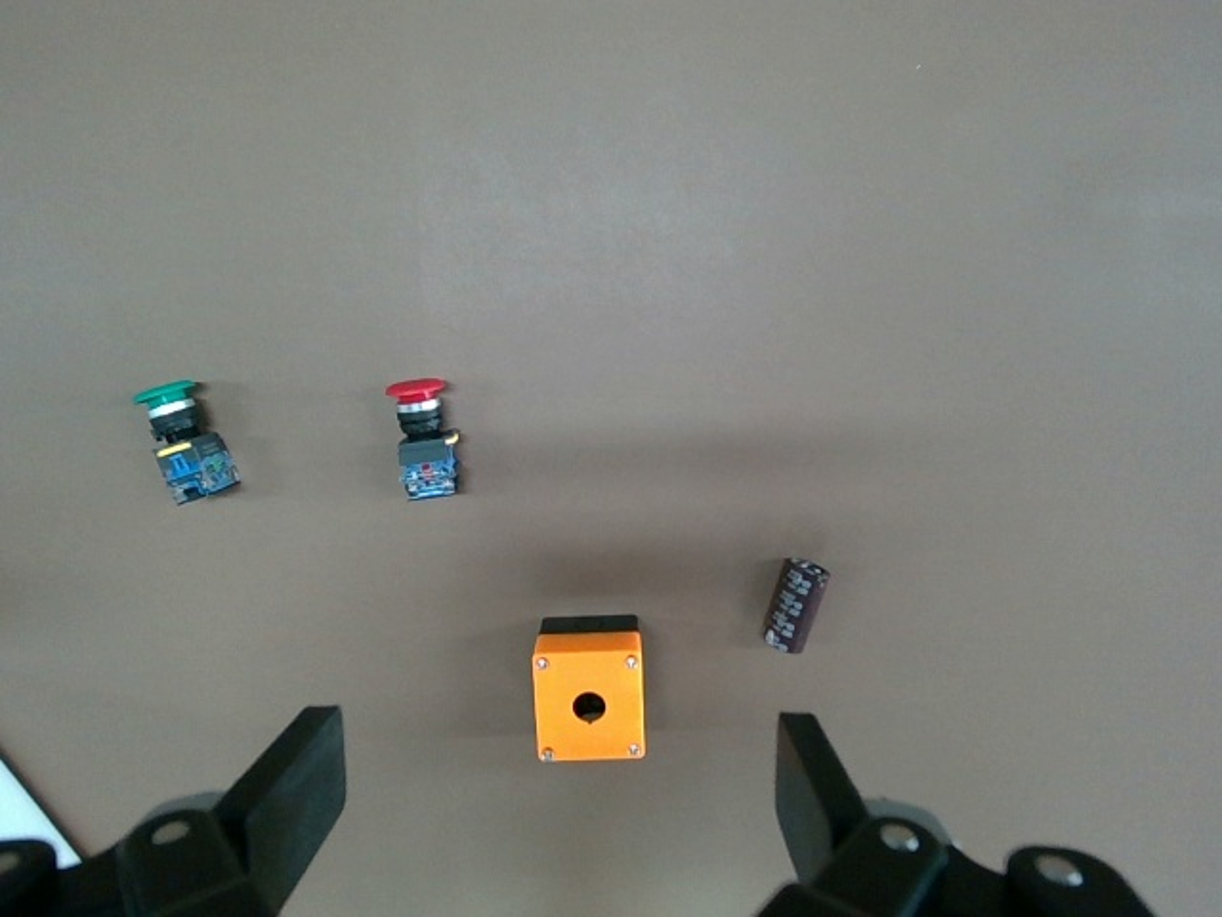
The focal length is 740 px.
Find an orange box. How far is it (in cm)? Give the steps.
Location: (587, 660)
Opposite edges: (586, 618), (590, 759)
Apparent size = √((590 - 586)² + (759 - 618)²) = 141 px
Actual size ≈ 9.5 cm
Distance from the camera = focal length · actual size / apparent size = 740 · 9.5 / 141 = 49.9 cm
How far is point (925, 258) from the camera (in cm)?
49.5
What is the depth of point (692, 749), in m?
0.57
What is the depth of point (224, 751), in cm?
56.6
